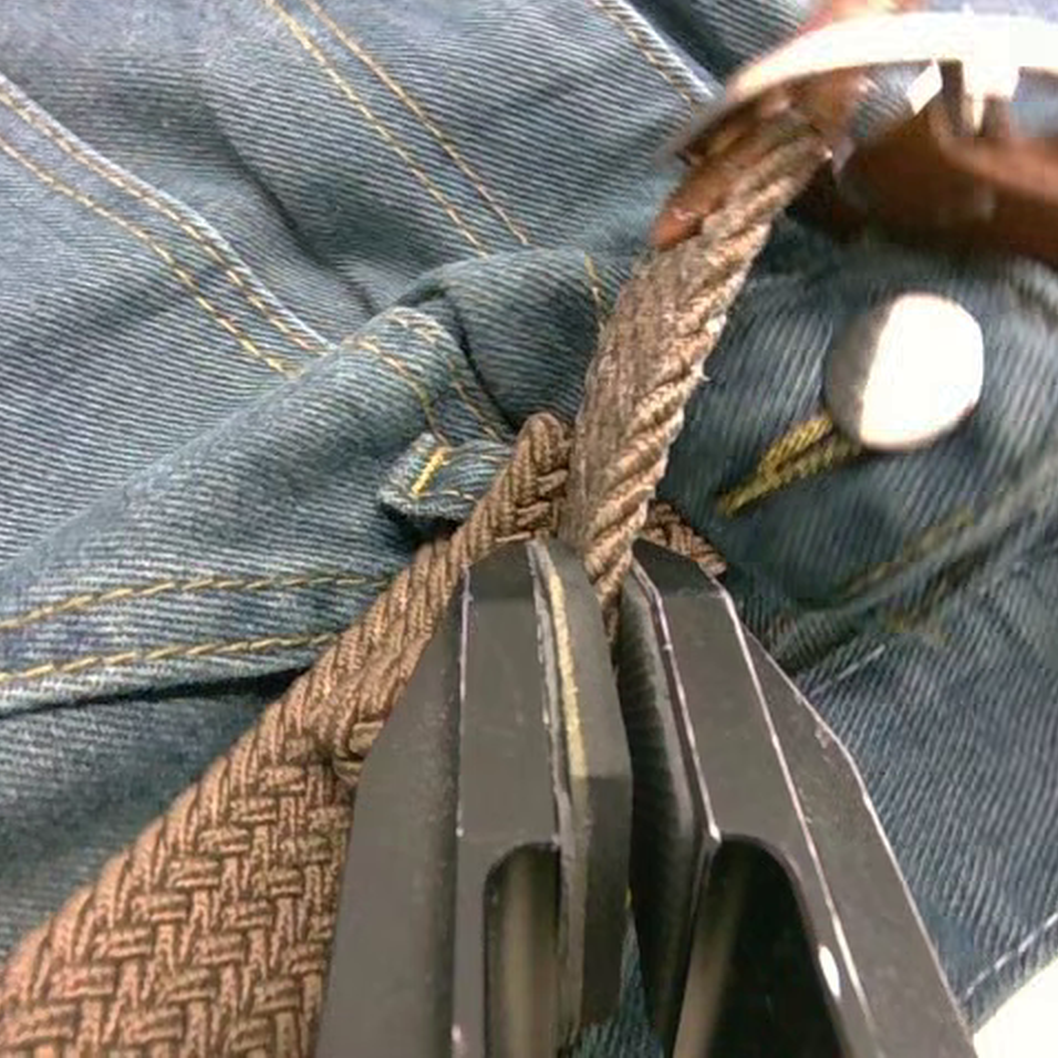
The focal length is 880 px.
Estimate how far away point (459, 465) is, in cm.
11.0
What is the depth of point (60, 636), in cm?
9.1
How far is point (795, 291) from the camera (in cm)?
9.9
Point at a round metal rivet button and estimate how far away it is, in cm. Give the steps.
Pixel: (906, 366)
Opposite edges: (830, 411), (981, 336)
Span in the image = sqrt((981 - 830)**2 + (411 - 336)**2) = 169 px
True span ~ 1.7 cm
Depth = focal length * true span / span in the image = 880 * 1.7 / 169 = 8.9 cm
